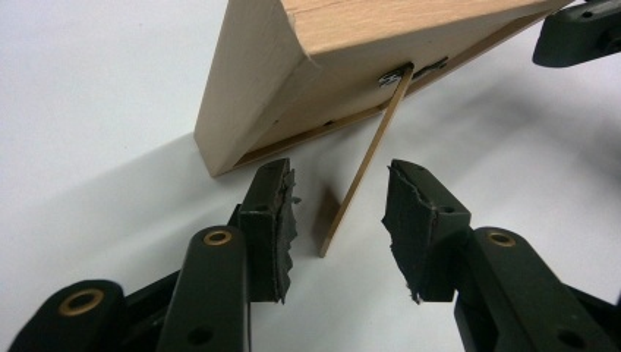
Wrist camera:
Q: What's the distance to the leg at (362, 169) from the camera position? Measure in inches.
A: Roughly 5.1 in.
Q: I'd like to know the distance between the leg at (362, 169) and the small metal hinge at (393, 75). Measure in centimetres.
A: Roughly 3.9 cm.
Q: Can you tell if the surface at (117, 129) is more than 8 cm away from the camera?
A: Yes.
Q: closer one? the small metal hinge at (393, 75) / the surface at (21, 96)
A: The small metal hinge at (393, 75).
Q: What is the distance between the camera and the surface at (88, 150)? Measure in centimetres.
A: Roughly 15.7 cm.
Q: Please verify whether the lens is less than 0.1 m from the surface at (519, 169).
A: No.
